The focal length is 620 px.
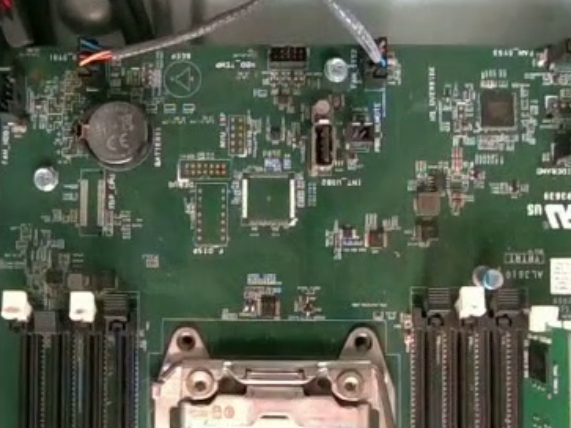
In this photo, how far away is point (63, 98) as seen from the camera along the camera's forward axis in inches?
7.93

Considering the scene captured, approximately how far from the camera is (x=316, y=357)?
198 millimetres

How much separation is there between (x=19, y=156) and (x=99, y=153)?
0.029 metres

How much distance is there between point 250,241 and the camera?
0.200 meters

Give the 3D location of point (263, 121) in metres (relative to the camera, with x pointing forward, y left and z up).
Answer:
(0.203, 0.007, 0.030)

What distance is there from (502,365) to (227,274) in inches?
3.54

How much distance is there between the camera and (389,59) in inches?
8.14

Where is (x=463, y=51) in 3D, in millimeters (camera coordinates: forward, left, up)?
(208, -58, 53)

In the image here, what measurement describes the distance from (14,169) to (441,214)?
139 mm

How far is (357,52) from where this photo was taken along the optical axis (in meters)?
0.206

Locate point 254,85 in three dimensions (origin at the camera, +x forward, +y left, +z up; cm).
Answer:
(20.4, 1.1, 4.2)

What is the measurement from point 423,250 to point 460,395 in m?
0.046

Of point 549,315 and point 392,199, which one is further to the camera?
point 392,199

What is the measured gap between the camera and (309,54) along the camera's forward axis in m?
0.205

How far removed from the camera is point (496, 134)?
206 millimetres

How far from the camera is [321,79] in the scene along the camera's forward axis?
205 mm

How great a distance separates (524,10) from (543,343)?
0.117m

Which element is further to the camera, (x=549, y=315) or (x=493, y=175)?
(x=493, y=175)

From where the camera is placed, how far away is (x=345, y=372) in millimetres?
191

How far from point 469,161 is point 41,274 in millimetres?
143
